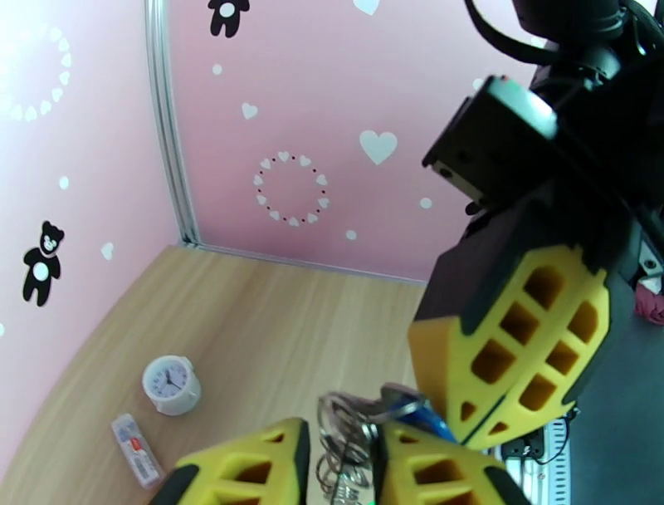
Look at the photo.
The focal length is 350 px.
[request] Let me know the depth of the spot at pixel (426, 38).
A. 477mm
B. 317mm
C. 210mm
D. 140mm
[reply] A.
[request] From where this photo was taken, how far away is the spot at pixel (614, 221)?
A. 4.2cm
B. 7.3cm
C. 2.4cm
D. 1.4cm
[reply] B.
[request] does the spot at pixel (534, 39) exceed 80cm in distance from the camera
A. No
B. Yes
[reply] A.
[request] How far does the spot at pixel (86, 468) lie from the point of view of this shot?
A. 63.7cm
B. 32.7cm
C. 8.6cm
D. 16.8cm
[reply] B.
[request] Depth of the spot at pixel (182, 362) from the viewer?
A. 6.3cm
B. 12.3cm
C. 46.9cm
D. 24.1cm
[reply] C.
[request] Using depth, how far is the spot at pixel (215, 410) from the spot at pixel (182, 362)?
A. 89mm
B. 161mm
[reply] A.
